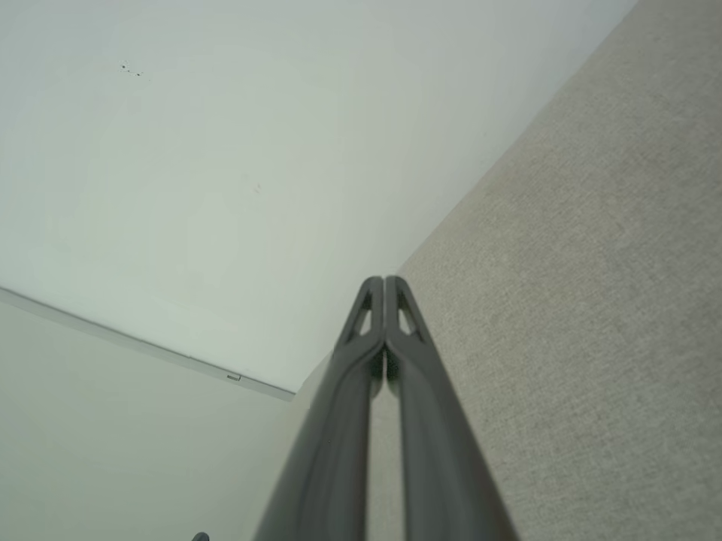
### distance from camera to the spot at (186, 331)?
~40.1 in

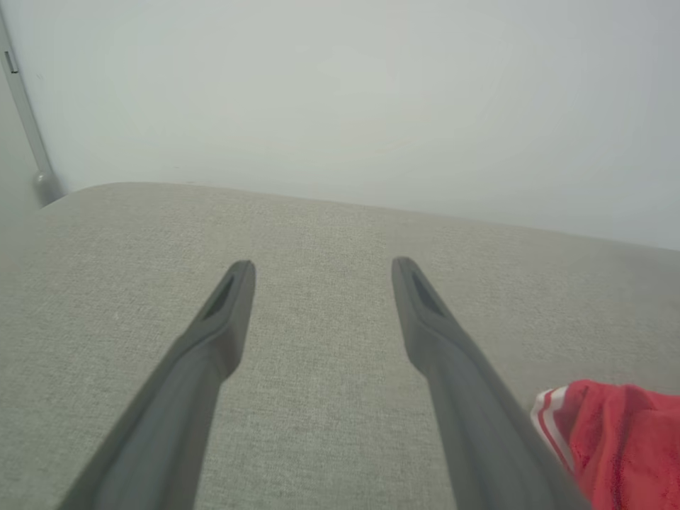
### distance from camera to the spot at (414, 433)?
~8.6 in

